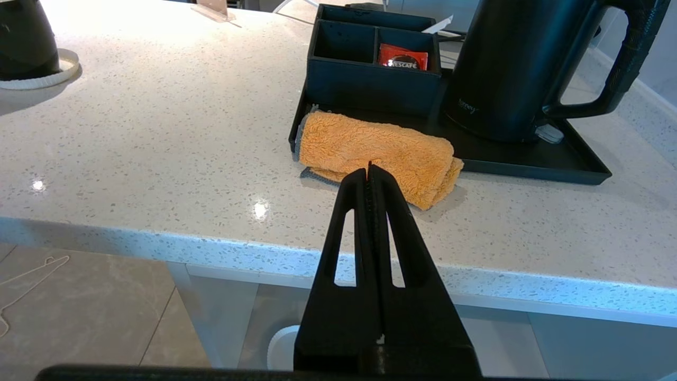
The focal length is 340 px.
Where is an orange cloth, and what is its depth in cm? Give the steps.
Position in the image: (346, 142)
Opposite edges: (302, 132), (455, 181)
Apparent size = √((455 − 302)² + (181 − 132)²) = 161 px
True size ≈ 15.3 cm
Distance from the camera = focal length × true size / apparent size = 340 × 15.3 / 161 = 32.3 cm
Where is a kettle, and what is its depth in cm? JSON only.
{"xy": [530, 35], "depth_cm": 33.8}
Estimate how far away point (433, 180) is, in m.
0.311
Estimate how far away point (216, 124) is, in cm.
39.1
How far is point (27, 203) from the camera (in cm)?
28.8
